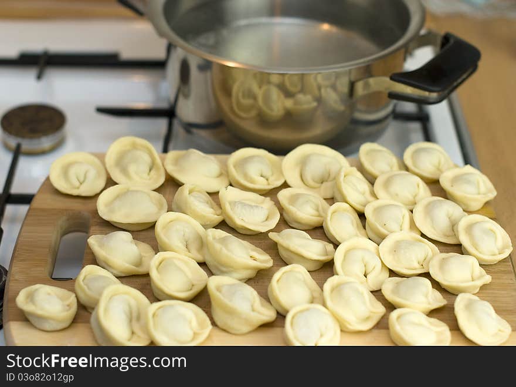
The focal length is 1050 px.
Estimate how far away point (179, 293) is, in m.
0.67
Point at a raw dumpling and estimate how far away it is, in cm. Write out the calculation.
Position in the image: (131, 207)
Opposite edges: (97, 204), (166, 209)
Size in the image = √((166 - 97)² + (209 - 204)²) = 69 px
Real size ≈ 4.9 cm
Distance = focal length × real size / size in the image = 1050 × 4.9 / 69 = 74.6 cm
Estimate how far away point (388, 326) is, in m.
0.67
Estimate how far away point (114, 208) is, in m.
0.74
